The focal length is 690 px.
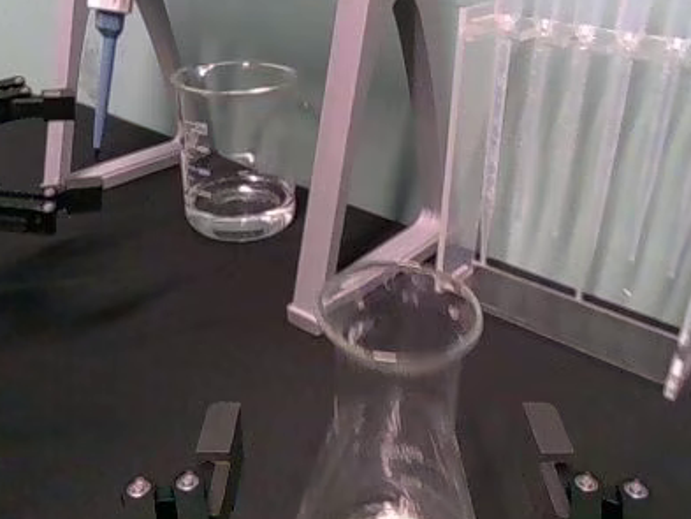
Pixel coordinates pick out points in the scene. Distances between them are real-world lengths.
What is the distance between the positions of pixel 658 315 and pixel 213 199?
0.312 meters

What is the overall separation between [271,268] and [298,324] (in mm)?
72

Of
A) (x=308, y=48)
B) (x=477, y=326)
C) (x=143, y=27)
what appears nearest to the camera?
(x=477, y=326)

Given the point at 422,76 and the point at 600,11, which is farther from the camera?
the point at 422,76

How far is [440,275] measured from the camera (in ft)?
0.659

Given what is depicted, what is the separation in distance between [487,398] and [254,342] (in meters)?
0.138

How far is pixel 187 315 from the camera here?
0.436 meters

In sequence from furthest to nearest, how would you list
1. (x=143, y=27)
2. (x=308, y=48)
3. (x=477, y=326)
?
(x=143, y=27)
(x=308, y=48)
(x=477, y=326)

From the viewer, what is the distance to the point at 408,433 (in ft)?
0.626

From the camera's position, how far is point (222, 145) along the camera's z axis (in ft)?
1.583

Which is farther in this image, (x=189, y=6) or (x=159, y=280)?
(x=189, y=6)

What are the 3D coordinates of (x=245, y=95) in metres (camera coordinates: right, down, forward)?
(-0.067, -0.110, 0.458)

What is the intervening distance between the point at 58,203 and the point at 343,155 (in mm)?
151

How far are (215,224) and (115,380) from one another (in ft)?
0.531

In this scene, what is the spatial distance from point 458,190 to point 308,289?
111 millimetres

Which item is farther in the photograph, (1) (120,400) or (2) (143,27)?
(2) (143,27)

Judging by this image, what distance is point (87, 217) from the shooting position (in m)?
0.549

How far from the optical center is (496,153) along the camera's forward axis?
1.362 ft

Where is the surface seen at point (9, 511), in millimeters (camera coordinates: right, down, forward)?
(-146, 109, 308)

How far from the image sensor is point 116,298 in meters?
0.453

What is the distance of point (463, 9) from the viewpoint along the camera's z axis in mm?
369

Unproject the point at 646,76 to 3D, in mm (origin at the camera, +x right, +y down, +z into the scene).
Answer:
(171, -104, 384)

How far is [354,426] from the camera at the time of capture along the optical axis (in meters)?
0.192
